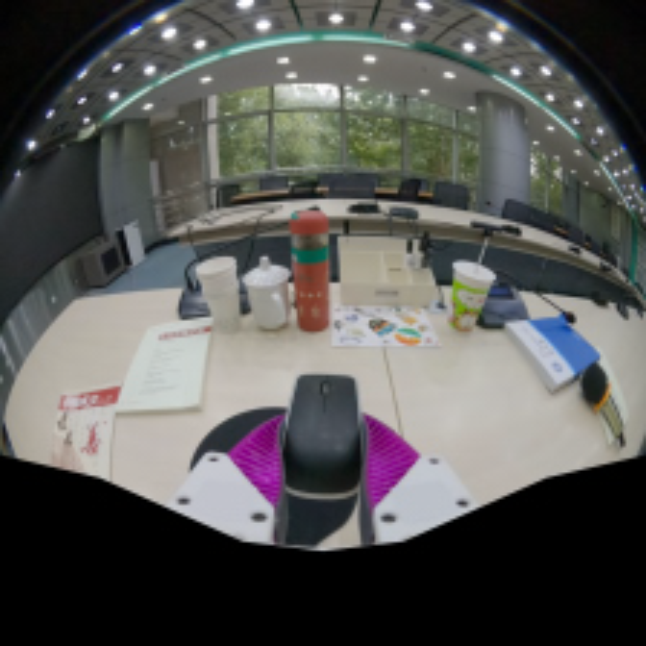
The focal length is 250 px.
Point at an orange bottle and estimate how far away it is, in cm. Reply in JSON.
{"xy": [310, 229], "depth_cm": 38.7}
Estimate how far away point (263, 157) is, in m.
4.049
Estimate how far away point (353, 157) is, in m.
4.141
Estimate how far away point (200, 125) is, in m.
3.284
